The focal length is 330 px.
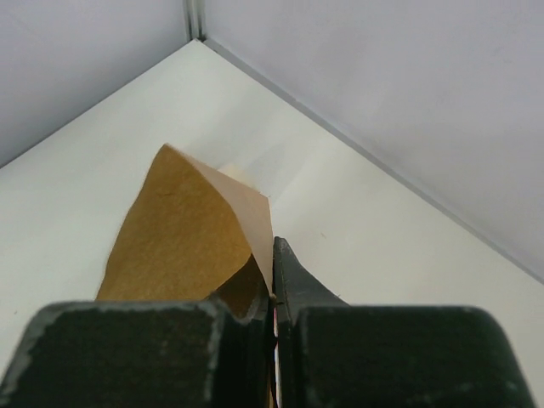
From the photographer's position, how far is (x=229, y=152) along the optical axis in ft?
1.895

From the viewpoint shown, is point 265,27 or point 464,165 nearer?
point 464,165

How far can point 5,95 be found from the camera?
0.484 metres

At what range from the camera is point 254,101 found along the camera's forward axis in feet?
2.076

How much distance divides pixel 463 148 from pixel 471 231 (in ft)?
0.564

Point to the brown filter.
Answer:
(183, 246)

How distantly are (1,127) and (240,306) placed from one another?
62.1 cm

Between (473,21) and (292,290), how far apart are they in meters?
0.428

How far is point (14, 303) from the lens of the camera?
0.433m

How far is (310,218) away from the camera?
547mm

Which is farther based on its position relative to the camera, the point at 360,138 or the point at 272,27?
the point at 360,138

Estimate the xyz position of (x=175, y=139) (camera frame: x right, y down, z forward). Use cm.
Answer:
(-17.3, -11.4, 57.3)

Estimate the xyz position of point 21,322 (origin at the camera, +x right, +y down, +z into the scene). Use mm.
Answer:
(-329, 151, 425)

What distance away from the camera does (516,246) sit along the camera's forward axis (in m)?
0.553

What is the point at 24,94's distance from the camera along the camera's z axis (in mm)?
505

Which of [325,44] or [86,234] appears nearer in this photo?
[86,234]

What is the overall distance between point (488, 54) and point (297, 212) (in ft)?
1.074

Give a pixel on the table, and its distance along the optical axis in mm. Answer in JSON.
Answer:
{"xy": [382, 213], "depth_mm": 569}

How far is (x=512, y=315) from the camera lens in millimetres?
524
